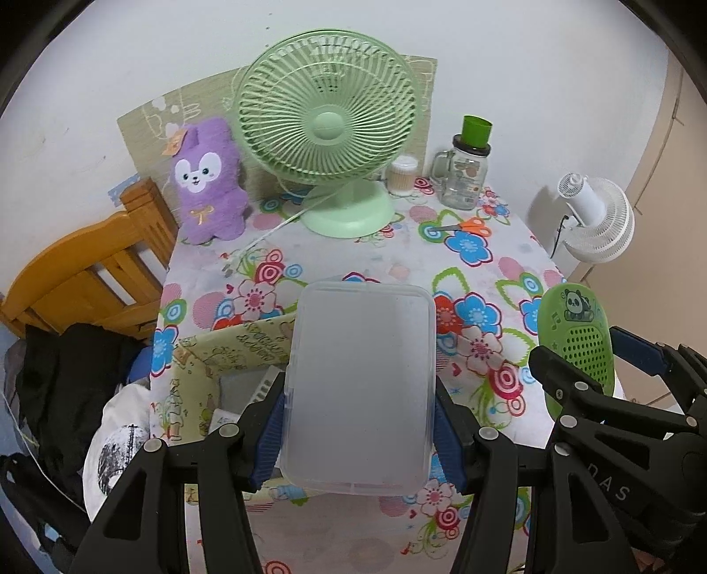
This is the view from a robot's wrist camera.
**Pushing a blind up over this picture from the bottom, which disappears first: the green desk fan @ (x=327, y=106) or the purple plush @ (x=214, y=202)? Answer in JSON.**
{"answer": "the purple plush"}

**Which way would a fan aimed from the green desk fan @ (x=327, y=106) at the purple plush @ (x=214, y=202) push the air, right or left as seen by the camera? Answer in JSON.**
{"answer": "left"}

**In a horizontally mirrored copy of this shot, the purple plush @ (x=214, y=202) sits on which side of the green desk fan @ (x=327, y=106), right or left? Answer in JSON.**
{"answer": "right"}

